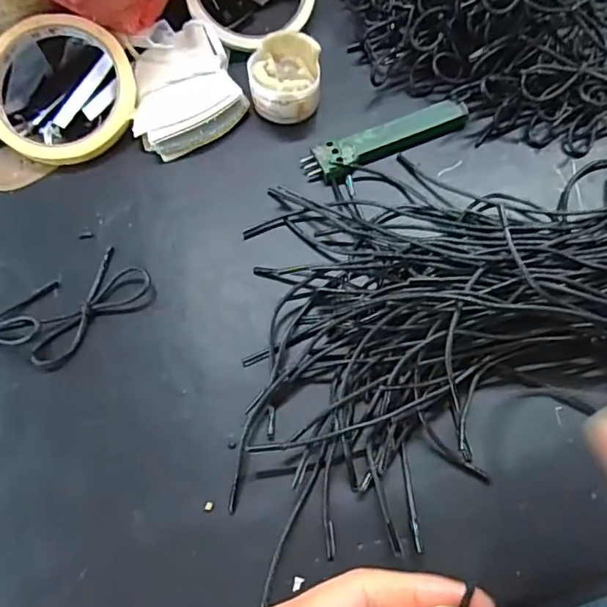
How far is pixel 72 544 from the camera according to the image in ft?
0.839

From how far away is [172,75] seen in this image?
1.181 feet

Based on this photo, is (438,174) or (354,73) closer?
(438,174)

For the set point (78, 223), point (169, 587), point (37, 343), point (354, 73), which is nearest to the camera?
point (169, 587)

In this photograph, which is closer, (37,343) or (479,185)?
(37,343)

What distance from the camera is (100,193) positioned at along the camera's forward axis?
342mm

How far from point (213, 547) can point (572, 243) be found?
0.777 feet

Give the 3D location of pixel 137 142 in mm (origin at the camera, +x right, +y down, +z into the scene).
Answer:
(-106, -103, 354)

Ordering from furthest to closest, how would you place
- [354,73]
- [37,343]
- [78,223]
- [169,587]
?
[354,73] → [78,223] → [37,343] → [169,587]

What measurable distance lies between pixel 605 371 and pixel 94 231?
299 mm

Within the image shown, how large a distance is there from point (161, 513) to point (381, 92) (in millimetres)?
297

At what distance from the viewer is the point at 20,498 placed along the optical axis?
26.7 centimetres

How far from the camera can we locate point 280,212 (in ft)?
1.113

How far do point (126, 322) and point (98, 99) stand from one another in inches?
5.97

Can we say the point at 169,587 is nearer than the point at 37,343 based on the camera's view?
Yes

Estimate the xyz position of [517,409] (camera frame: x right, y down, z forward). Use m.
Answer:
(0.109, 0.054, 0.281)

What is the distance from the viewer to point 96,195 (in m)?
0.341

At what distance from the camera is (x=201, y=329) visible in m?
0.305

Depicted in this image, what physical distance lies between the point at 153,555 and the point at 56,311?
0.139 metres

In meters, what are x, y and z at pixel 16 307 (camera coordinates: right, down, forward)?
(-0.159, 0.002, 0.307)

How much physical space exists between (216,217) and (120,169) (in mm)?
72

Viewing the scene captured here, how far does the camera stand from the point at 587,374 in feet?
0.982

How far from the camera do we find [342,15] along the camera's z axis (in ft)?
1.303
